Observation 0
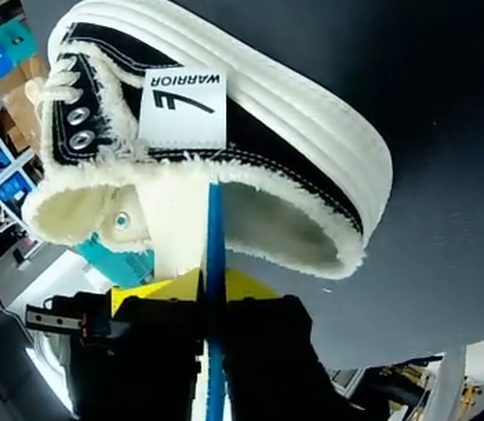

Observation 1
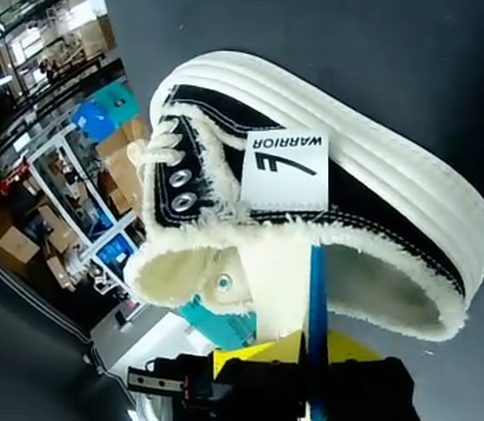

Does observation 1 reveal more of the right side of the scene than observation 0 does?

No.

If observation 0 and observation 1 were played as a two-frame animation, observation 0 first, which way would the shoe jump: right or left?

Right.

